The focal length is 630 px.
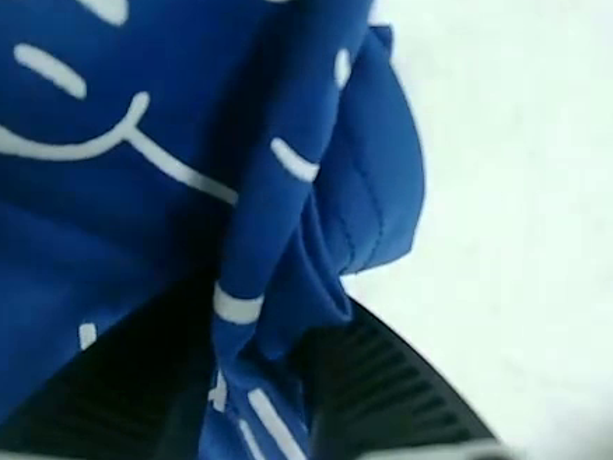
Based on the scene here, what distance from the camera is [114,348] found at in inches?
4.10

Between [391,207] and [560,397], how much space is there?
69 mm

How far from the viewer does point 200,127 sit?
4.39 inches

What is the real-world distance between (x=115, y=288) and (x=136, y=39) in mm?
52

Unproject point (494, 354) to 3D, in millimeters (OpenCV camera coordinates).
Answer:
(42, 28, 143)

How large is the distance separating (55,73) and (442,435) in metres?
0.083

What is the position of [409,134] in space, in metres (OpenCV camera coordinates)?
(0.018, -0.017, 0.112)

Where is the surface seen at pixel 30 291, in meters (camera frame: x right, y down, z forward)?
(-0.055, 0.012, 0.127)

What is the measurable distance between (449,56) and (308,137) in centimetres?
2.9

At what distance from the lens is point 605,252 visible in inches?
5.06

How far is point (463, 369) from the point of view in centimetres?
14.6

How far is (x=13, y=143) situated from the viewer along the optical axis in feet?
0.362

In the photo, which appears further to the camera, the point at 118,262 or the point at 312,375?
the point at 118,262

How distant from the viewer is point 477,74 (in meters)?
0.110

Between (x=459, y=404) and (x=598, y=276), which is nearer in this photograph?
(x=459, y=404)

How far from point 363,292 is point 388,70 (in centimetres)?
5.1

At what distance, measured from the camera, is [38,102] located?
107mm

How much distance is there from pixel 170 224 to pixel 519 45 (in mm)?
71

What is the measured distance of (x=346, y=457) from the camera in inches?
3.35

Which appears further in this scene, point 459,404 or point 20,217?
point 20,217

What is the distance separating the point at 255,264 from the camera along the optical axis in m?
0.111
